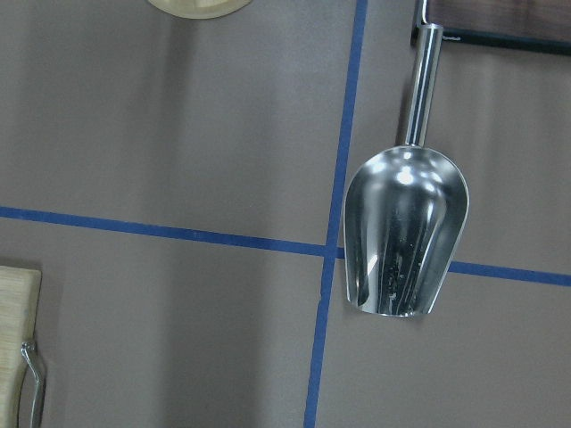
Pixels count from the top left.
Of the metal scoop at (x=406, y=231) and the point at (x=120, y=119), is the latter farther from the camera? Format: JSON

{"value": true}

